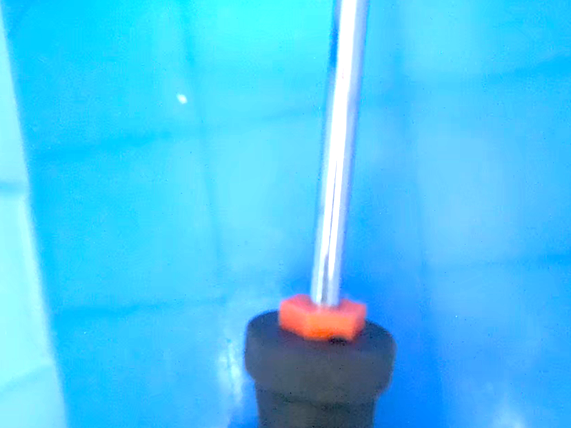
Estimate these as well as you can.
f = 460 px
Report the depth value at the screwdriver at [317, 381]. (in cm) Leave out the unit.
7.7
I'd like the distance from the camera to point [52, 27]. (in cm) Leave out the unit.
10.6
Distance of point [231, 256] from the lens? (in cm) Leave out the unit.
10.3
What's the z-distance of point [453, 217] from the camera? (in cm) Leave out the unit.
9.6
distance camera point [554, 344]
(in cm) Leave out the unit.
9.5
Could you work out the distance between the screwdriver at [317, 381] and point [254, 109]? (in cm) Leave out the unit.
5.4
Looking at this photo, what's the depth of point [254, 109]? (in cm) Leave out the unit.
10.0
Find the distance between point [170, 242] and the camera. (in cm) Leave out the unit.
10.6
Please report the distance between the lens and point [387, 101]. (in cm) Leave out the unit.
9.6
